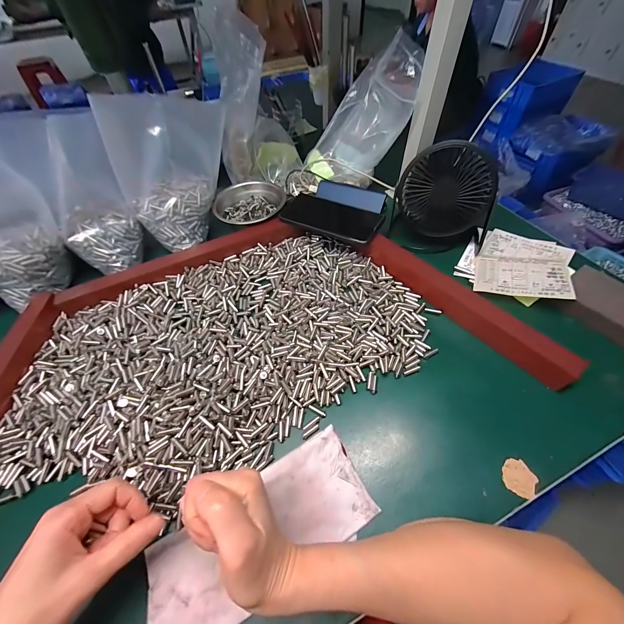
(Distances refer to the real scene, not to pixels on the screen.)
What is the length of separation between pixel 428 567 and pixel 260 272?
0.387 m

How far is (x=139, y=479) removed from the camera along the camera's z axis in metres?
0.274

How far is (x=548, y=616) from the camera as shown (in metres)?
0.177

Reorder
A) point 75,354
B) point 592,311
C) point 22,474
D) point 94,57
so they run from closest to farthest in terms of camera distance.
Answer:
point 22,474 < point 592,311 < point 75,354 < point 94,57

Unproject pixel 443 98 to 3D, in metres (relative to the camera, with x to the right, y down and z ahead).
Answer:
(0.187, -0.303, 0.402)

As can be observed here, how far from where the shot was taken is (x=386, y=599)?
0.614 feet

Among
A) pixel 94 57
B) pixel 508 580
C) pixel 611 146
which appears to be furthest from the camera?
pixel 611 146

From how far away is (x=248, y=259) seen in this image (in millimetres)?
462

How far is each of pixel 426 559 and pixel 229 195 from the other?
55.4 centimetres

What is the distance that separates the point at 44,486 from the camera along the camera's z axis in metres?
0.287

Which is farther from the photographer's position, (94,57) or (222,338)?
(94,57)

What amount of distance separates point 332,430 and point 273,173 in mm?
485

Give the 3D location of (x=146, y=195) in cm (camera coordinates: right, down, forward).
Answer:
(-25.3, -17.8, 43.2)

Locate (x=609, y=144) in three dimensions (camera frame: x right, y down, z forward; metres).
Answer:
(1.641, -0.926, 1.560)

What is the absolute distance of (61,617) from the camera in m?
0.173

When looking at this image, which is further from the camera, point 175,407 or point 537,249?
point 537,249

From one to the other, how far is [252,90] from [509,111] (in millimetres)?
1850

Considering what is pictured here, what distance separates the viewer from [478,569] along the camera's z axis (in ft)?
0.637

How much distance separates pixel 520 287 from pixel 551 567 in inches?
11.88

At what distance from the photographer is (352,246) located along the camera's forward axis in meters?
0.466

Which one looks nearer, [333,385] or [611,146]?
[333,385]

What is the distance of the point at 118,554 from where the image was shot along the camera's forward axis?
0.199 meters

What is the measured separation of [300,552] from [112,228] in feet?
1.594
